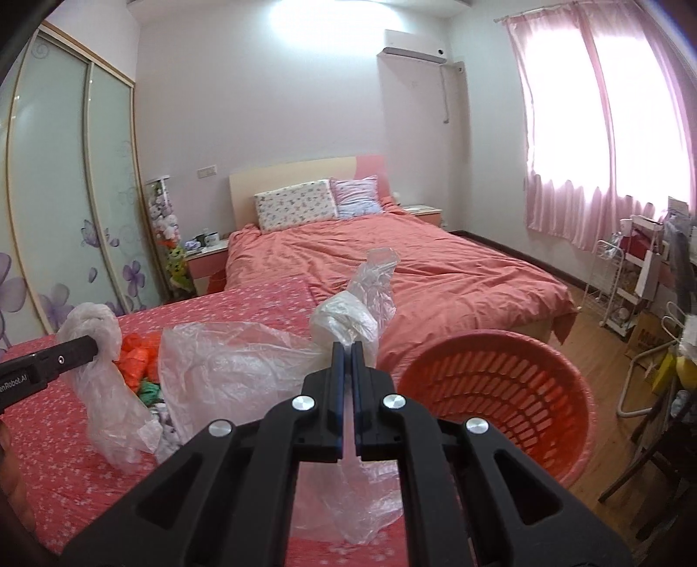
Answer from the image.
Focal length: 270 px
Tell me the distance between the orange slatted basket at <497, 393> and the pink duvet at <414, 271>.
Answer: Approx. 2.8 ft
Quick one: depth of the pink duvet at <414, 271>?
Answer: Approx. 4.0 ft
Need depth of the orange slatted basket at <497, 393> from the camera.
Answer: Approx. 1.2 ft
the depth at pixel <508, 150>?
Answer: Approx. 6.9 ft
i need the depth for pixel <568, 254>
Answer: Approx. 5.8 ft
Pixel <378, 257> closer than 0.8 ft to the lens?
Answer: Yes
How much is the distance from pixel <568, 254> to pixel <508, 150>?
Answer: Approx. 3.9 ft
